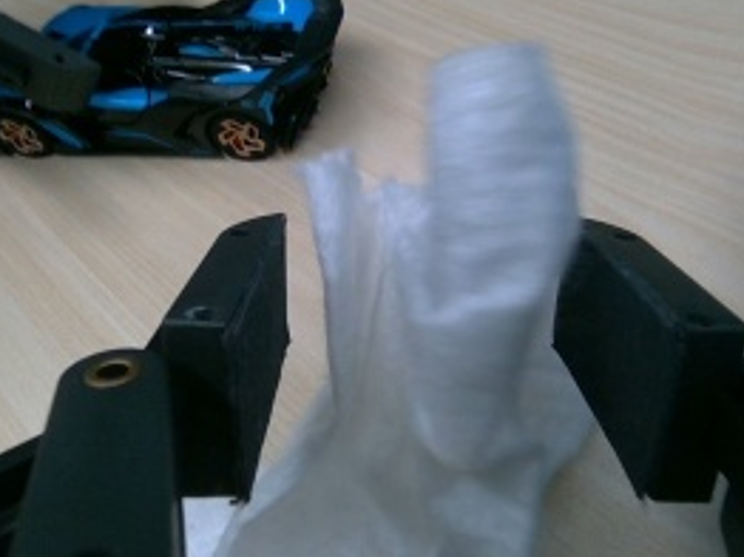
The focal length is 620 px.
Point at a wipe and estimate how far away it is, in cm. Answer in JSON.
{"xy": [444, 430], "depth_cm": 14.2}
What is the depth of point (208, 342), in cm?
7.0
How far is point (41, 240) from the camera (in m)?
0.21
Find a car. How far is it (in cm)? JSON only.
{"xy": [214, 69], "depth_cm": 20.9}
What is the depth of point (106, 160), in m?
0.23
